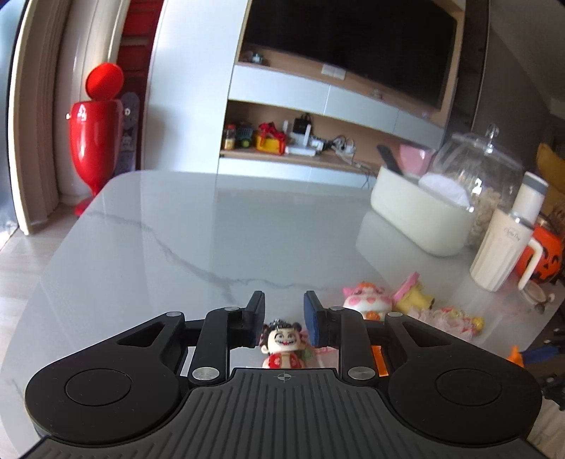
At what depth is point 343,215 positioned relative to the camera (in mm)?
508

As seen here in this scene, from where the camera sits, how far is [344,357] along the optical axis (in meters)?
0.067

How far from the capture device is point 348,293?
0.961ft

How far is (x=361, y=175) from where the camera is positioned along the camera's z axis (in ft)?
5.350

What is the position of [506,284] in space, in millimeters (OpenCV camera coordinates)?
(458, 107, 387)

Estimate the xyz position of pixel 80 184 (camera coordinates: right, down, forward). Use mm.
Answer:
(-1005, -240, 1006)

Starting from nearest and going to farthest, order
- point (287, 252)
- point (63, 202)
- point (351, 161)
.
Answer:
point (287, 252) → point (63, 202) → point (351, 161)

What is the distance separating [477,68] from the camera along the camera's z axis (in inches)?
61.97

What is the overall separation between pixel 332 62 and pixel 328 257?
1513 millimetres

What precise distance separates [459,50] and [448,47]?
0.111 metres

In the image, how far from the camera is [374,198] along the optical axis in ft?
1.832

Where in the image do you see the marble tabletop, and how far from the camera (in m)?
(198, 226), 0.366 m

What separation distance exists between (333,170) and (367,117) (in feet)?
1.422

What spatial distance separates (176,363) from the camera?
0.074 meters

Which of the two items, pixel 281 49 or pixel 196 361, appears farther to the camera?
pixel 281 49

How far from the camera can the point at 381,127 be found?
5.269 ft

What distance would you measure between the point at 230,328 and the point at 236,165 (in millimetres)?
1410

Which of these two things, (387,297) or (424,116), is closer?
(387,297)
